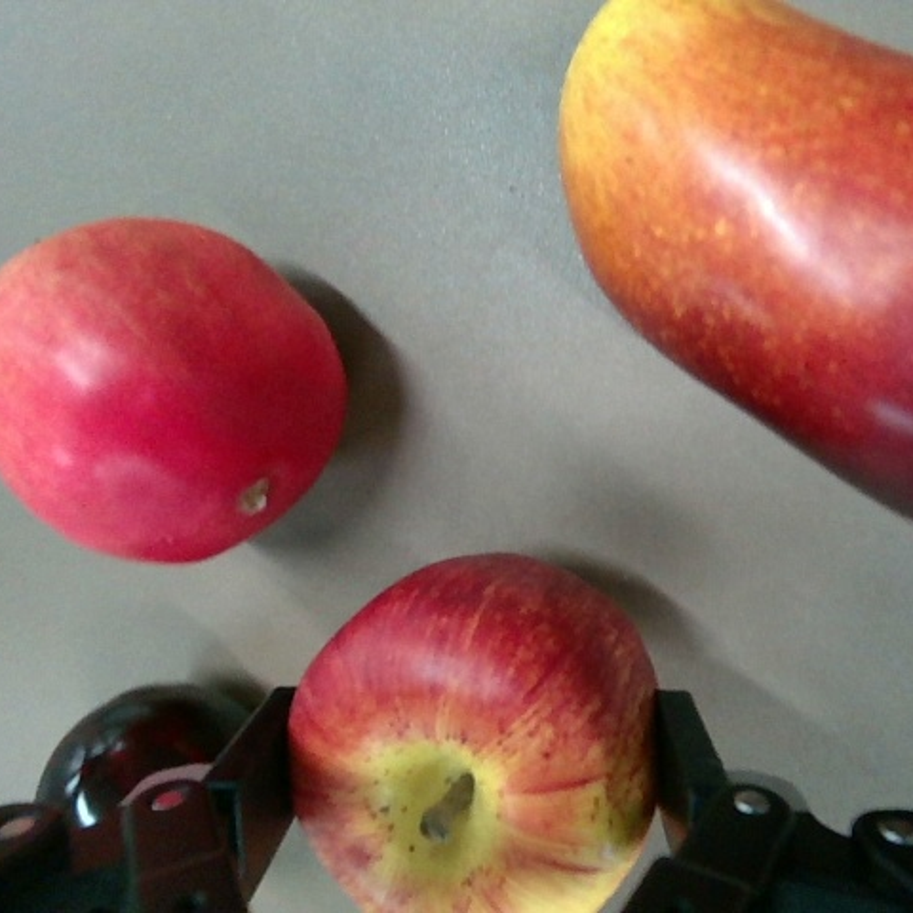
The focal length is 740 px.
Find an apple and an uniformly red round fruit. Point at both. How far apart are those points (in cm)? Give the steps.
Apple: at (476, 744), depth ≈ 12.3 cm
Uniformly red round fruit: at (151, 388), depth ≈ 13.9 cm
Offset in the image plane ≈ 8.7 cm
Depth offset = 13.9 − 12.3 = 1.6 cm
Total distance = √(offset in the image plane² + depth offset²) = √(8.7² + 1.6²) = 8.8 cm
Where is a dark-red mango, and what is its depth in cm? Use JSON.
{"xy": [854, 246], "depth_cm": 10.8}
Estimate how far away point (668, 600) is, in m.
0.180
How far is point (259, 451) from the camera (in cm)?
15.2
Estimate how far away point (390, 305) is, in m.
0.192
